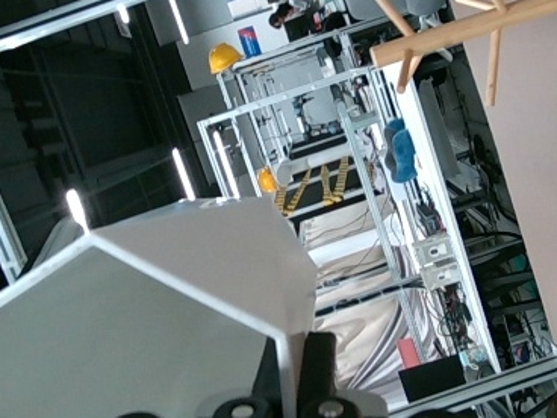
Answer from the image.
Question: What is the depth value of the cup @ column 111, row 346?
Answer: 18.4cm from the camera.

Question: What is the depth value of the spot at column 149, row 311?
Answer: 19.3cm from the camera.

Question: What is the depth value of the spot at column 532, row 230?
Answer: 124.1cm from the camera.

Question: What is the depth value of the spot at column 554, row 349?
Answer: 138.8cm from the camera.

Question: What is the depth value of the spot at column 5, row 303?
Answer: 15.7cm from the camera.

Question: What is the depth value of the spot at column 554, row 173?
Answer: 99.0cm from the camera.

